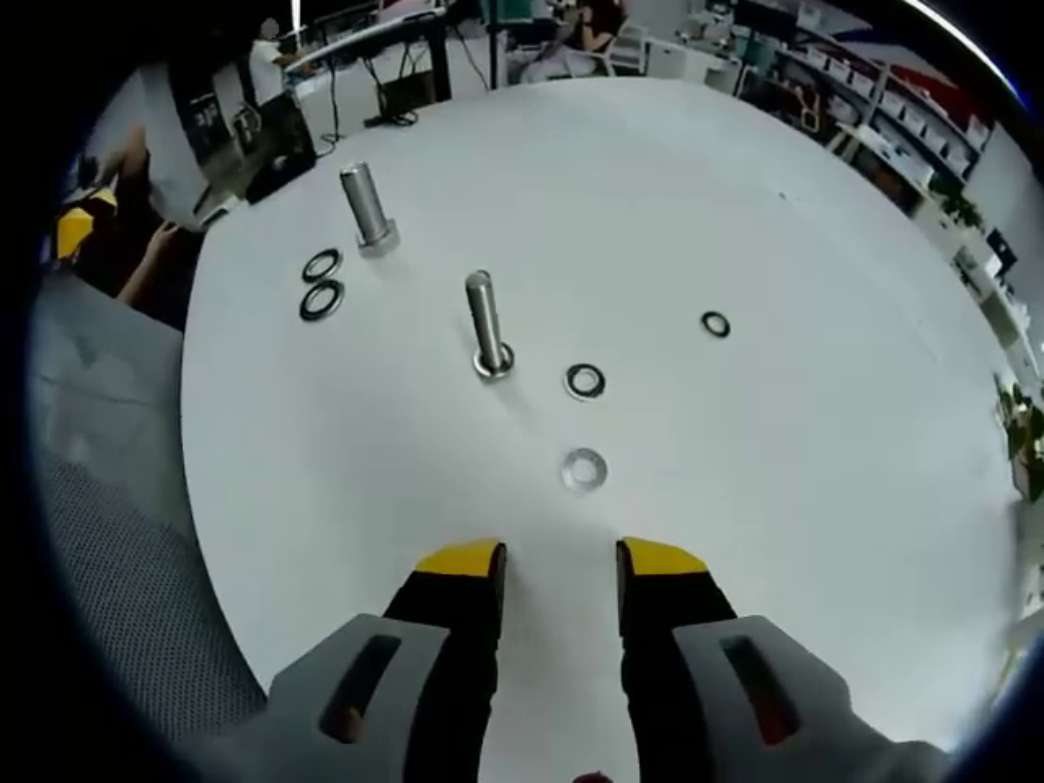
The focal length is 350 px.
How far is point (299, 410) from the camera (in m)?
0.154
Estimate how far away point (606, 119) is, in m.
0.340
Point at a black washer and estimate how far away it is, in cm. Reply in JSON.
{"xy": [320, 286], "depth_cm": 19.4}
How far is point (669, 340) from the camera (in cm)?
17.6
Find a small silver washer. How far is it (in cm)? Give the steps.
Position in the image: (584, 472)
Edges: (561, 471), (607, 471)
Size in pixels = 607 - 561 = 46 px
True size: about 2.0 cm
Distance from the camera = focal length * true size / size in pixels = 350 * 2.0 / 46 = 15.2 cm
